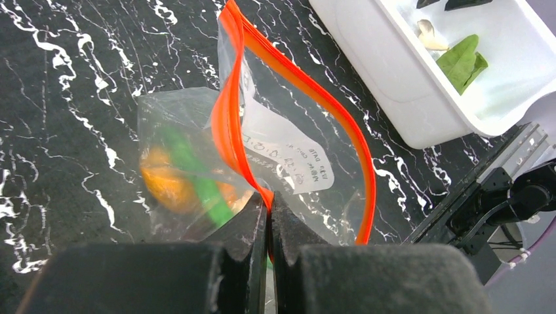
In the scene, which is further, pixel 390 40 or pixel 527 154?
pixel 527 154

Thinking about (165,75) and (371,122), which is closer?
(165,75)

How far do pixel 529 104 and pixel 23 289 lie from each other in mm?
690

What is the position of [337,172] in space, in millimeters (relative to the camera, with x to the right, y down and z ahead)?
(103, 20, 450)

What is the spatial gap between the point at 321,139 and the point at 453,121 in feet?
0.620

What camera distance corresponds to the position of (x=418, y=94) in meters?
0.424

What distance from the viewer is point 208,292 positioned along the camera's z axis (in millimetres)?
34

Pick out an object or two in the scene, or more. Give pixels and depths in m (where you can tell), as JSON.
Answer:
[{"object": "orange fruit", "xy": [164, 184], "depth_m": 0.355}, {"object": "slim green pepper", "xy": [196, 180], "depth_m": 0.345}, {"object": "zipper", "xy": [315, 97]}]

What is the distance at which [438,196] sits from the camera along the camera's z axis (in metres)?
0.495

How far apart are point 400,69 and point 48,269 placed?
0.475 metres

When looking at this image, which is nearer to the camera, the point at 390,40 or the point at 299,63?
the point at 390,40

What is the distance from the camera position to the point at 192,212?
1.124 ft

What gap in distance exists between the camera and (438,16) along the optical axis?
23.70 inches

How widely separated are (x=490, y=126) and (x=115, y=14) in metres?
0.562

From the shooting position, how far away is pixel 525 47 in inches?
20.25

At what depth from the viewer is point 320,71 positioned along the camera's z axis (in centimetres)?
50.6

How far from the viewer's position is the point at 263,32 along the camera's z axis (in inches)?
19.55

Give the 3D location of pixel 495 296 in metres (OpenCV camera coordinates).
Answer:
(0.370, 0.227, 0.465)
